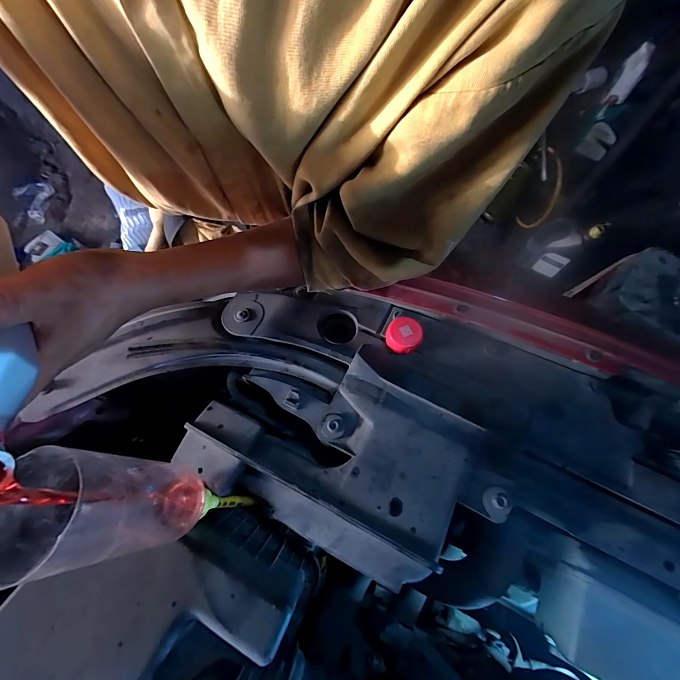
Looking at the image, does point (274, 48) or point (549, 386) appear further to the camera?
point (549, 386)

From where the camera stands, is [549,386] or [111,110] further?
[549,386]

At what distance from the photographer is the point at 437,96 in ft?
0.532

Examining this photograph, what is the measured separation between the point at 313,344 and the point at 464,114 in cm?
26.0

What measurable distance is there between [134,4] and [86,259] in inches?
4.82

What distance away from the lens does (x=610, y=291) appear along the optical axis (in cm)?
119.2

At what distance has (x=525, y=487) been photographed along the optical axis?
31.0cm

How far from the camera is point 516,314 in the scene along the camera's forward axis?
0.401 metres

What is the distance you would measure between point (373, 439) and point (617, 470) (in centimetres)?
25.1

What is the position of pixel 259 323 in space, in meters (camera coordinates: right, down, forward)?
(-0.092, -0.019, 0.369)

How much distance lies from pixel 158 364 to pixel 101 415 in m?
0.132

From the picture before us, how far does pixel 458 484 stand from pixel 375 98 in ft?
0.998

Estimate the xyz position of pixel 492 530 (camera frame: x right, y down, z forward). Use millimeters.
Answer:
(158, 197, 333)

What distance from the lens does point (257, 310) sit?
378 mm

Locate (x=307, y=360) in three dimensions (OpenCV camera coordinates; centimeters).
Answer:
(-3.7, 2.3, 36.7)

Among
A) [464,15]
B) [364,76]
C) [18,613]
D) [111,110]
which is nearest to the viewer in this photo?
[464,15]

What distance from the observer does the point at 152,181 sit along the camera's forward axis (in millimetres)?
256

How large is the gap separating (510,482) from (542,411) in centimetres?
9.7

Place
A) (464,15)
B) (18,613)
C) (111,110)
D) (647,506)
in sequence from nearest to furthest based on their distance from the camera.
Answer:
(464,15) → (111,110) → (18,613) → (647,506)

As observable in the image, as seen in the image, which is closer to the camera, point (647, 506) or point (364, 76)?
point (364, 76)

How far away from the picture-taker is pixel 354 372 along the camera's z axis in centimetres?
35.1

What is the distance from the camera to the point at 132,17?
0.150 m

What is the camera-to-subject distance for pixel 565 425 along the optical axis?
350 mm
